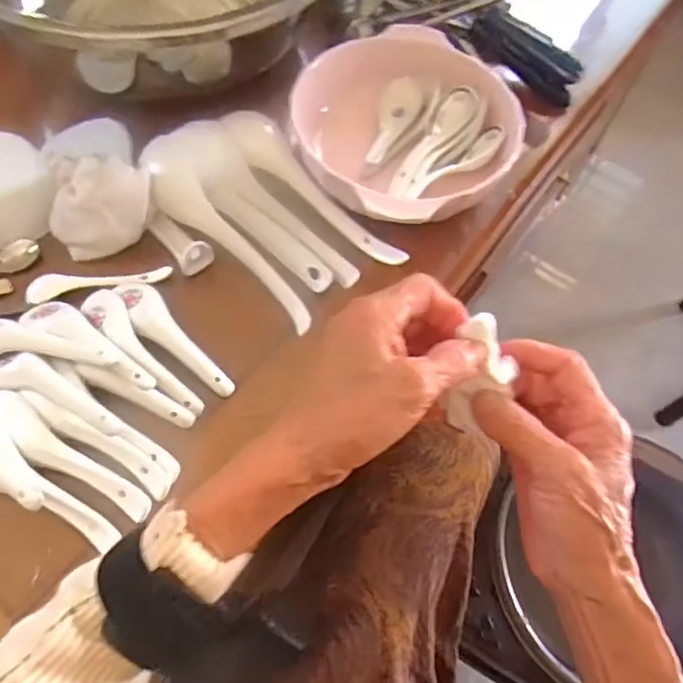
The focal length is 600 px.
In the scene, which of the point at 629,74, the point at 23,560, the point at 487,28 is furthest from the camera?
the point at 629,74

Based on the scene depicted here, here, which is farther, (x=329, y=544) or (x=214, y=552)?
(x=329, y=544)

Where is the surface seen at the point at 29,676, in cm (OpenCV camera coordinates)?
(-11.9, 12.8, 22.7)

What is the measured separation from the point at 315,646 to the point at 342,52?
0.495m

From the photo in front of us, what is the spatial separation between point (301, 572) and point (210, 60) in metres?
0.439

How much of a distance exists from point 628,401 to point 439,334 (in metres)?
0.940

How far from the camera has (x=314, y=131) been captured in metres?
0.538

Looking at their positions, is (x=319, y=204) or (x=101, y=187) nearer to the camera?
(x=101, y=187)

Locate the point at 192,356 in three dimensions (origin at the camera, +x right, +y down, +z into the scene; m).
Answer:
(-0.106, 0.011, 0.427)

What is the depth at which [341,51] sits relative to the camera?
1.794 feet

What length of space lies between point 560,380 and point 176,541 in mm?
198

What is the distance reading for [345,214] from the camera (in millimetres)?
501

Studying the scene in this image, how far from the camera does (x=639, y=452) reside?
62.6 cm

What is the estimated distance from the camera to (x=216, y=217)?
1.552 ft

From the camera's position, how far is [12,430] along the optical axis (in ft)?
1.233

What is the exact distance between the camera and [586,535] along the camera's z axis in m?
0.271

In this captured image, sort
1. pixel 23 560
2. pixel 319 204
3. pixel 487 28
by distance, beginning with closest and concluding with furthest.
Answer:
pixel 23 560
pixel 319 204
pixel 487 28

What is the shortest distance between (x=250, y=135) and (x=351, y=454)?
0.345 m

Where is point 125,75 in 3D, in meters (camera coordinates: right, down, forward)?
(-0.189, -0.233, 0.522)

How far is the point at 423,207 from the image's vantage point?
1.533ft

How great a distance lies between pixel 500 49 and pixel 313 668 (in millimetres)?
586

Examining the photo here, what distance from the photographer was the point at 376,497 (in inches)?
17.40

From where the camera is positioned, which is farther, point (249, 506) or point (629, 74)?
point (629, 74)
